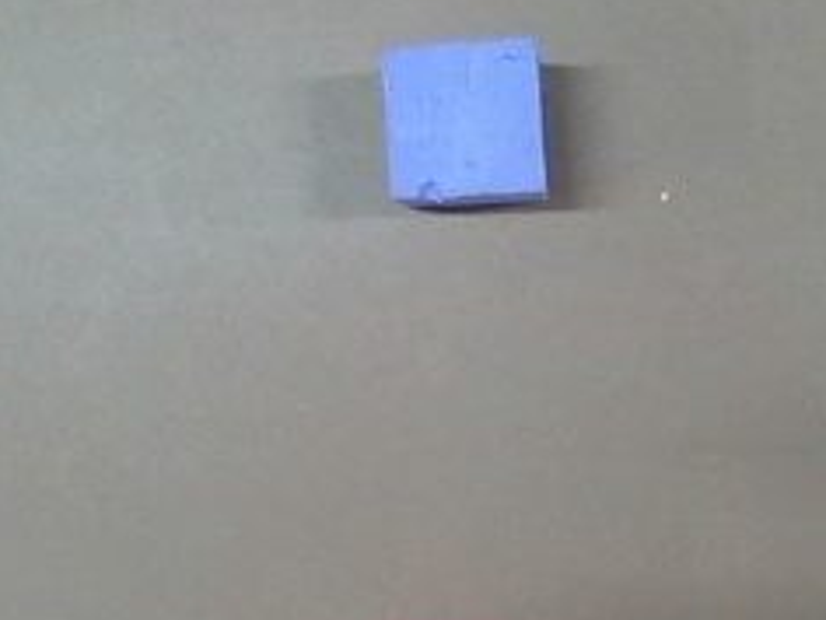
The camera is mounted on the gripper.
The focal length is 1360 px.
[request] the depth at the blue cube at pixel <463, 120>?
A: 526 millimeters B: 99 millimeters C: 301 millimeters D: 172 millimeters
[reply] A
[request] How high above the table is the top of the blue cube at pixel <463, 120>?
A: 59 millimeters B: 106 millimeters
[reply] A
